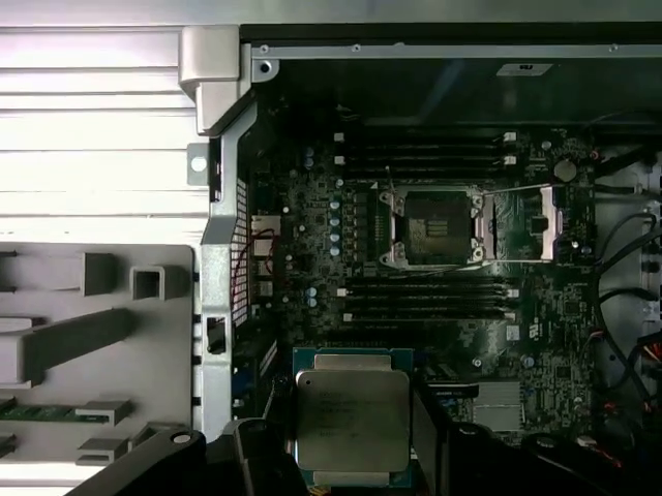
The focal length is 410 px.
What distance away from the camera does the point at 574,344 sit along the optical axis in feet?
1.199

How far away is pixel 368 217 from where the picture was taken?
0.367 metres

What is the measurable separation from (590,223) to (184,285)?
1.231 feet

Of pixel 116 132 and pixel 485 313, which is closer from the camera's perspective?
pixel 485 313

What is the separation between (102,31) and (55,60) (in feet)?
0.178

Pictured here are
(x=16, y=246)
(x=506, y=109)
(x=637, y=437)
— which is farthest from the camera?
(x=16, y=246)

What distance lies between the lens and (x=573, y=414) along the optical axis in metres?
0.365

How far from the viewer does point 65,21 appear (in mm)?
391

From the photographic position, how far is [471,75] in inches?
10.33

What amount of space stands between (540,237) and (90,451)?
1.463ft

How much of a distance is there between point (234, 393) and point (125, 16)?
37.6cm

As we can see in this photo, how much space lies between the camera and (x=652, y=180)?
376mm

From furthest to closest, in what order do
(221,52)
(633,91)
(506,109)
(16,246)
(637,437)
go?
(16,246), (637,437), (506,109), (633,91), (221,52)

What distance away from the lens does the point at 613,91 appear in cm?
28.3

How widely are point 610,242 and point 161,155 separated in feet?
1.403

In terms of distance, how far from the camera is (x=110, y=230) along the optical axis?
15.47 inches

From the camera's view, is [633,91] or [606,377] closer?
[633,91]

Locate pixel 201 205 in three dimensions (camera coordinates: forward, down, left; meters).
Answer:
(0.390, -0.048, 0.122)

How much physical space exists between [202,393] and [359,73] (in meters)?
0.205

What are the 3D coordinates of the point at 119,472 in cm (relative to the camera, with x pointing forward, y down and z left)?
(8.6, 4.6, 4.4)

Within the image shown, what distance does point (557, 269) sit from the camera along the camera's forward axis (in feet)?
1.199

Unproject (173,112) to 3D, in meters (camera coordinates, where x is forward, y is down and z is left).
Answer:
(0.389, -0.138, 0.149)
